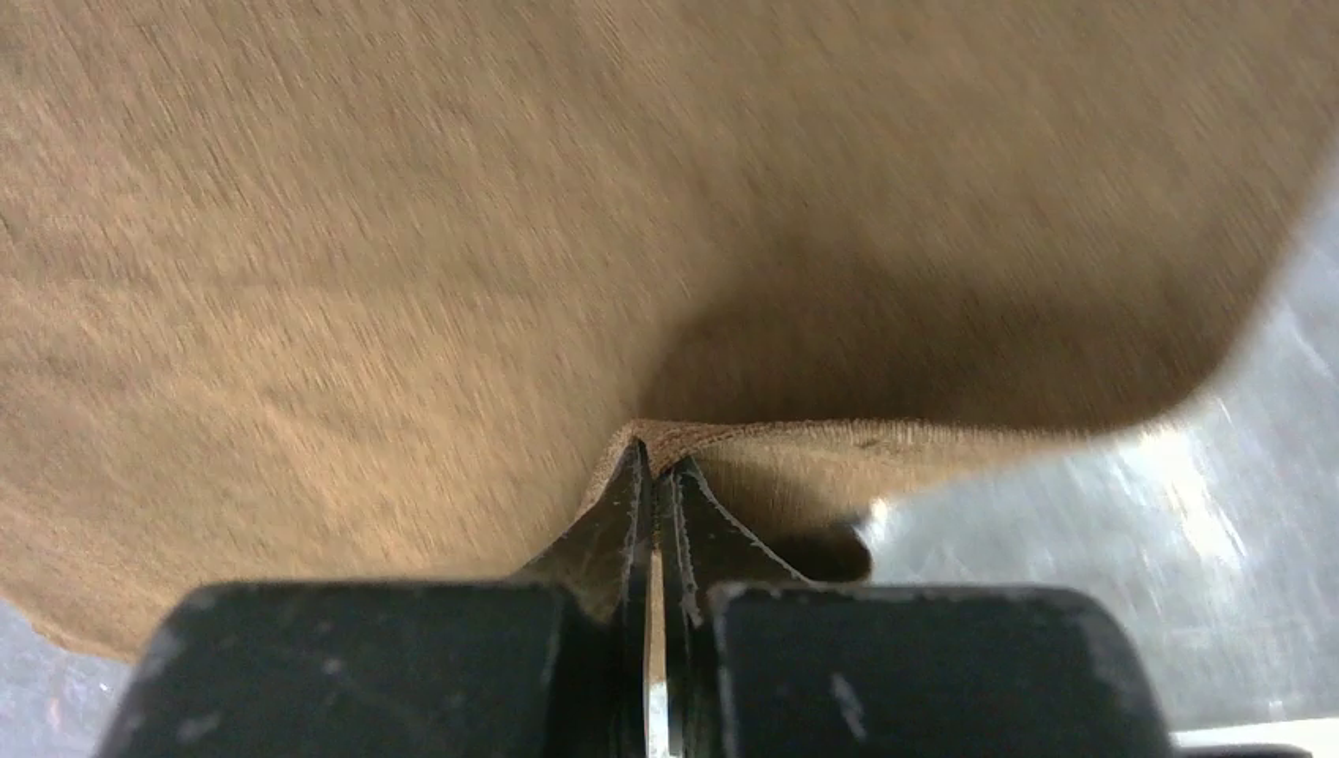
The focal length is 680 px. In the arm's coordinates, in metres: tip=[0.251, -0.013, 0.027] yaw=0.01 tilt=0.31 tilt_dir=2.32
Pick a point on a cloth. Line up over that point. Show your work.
Cloth: at (474, 207)
Going straight down, the gripper lands at: (679, 390)
Gap right in the picture ≈ -0.045 m
Gap up in the picture ≈ 0.043 m
Picture right, in the arm's axes = (cos(yaw), sin(yaw)) = (cos(0.01), sin(0.01)) = (1.000, 0.010)
Picture up, in the arm's axes = (-sin(yaw), cos(yaw)) = (-0.010, 1.000)
Move = gap right × picture right + gap up × picture up = -0.045 × (1.000, 0.010) + 0.043 × (-0.010, 1.000) = (-0.045, 0.043) m
New position = tip + move = (0.251, -0.013) + (-0.045, 0.043) = (0.206, 0.030) m
Distance to move = √((-0.045)² + 0.043²) = 0.062 m
Lined up before moving (within 0.02 m)? 0.062 ≥ 0.02, so no
